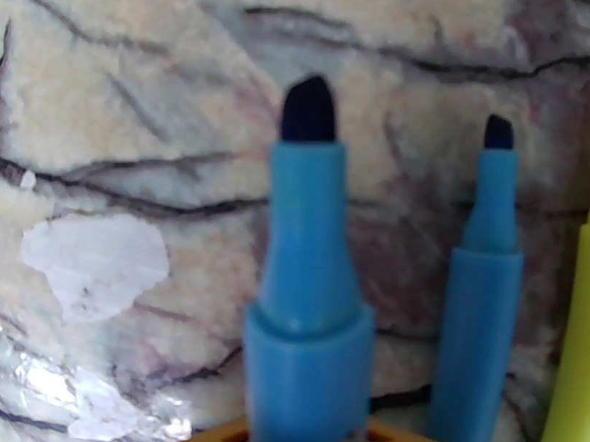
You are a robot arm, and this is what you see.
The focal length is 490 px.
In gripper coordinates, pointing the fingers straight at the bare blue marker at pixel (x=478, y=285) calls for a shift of 0.029 metres to the right and 0.025 metres up.
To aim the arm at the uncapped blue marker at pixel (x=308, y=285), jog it 0.002 metres to the left and 0.052 metres up.
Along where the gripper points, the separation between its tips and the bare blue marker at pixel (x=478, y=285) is 0.005 metres.
